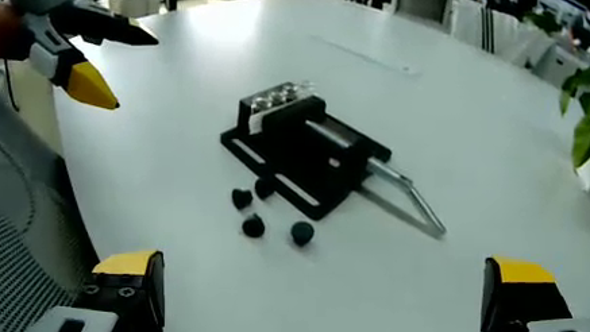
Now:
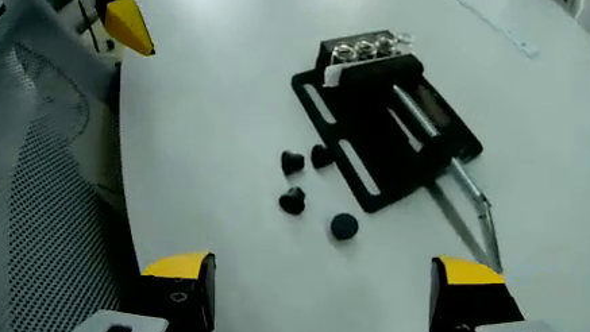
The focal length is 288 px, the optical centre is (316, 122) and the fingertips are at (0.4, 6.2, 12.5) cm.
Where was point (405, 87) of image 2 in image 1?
[316, 120]
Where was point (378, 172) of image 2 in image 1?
[313, 189]
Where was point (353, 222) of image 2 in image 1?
[309, 228]
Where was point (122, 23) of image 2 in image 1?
[90, 82]
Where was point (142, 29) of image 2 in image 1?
[105, 86]
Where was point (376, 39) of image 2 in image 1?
[282, 89]
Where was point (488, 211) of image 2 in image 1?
[411, 186]
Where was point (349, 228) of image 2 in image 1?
[306, 233]
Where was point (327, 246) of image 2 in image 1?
[290, 252]
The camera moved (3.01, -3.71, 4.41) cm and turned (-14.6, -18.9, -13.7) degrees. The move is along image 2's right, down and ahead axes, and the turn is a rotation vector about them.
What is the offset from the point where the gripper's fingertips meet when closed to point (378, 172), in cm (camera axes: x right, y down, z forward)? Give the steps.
In image 1: (313, 189)
Lens distortion: small
With the camera's turn undone = (313, 189) rotated by (14.6, 18.9, 13.7) degrees = (402, 125)
Disparity in y = 125 - 172 = -47 px
Pixels from centre = 125 - 122 = 3 px
Depth = (focal length * move down - pixels from centre * move ahead) / disparity = (288 * (-3.71) - 3 * 4.41) / (-47) = (-1068.48 - 13.23) / (-47) = -1081.71 / (-47) = 23.0 cm
Right of the camera: about 5.1 cm
Down from the camera: about 4.1 cm
From the fingertips = (right, down, depth) - fingertips = (5.1, 4.1, 23.0) - (0.4, 6.2, 12.5) = (4.7, -2.1, 10.5) cm
Is that point where the fingertips would close? no
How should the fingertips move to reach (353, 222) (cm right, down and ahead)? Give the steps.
In image 1: (309, 228)
Lens distortion: small
With the camera's turn undone = (309, 228) rotated by (14.6, 18.9, 13.7) degrees = (388, 159)
Disparity in y = 159 - 222 = -63 px
Pixels from centre = 159 - 122 = 37 px
Depth = (focal length * move down - pixels from centre * move ahead) / disparity = (288 * (-3.71) - 37 * 4.41) / (-63) = (-1068.48 - 163.17) / (-63) = -1231.65 / (-63) = 19.6 cm
Right of the camera: about 2.6 cm
Down from the camera: about 7.2 cm
From the fingertips = (right, down, depth) - fingertips = (2.6, 7.2, 19.6) - (0.4, 6.2, 12.5) = (2.2, 1.0, 7.1) cm
Is that point where the fingertips would close? no
